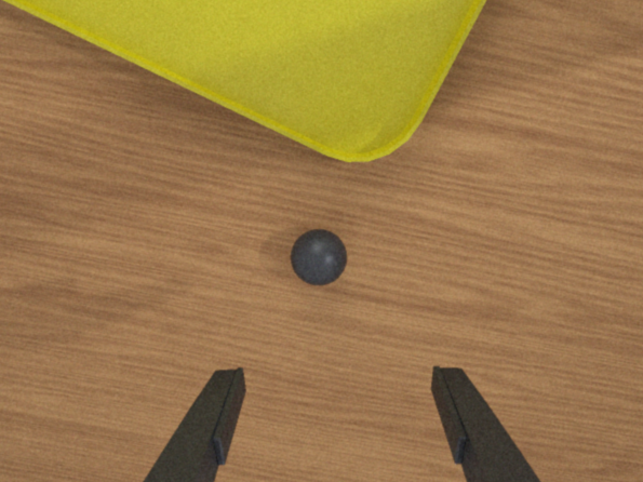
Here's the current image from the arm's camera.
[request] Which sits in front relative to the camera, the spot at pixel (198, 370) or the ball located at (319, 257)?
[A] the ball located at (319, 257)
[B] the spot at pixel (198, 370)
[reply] A
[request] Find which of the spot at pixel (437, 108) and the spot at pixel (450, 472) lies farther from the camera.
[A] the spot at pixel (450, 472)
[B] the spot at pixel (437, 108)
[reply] A
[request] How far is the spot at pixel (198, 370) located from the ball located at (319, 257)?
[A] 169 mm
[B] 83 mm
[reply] A
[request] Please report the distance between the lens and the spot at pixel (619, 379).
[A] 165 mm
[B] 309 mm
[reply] B
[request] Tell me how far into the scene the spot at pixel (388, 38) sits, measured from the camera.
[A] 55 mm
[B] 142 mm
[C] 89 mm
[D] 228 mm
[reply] D
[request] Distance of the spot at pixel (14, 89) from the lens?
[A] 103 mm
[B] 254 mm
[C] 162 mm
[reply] B
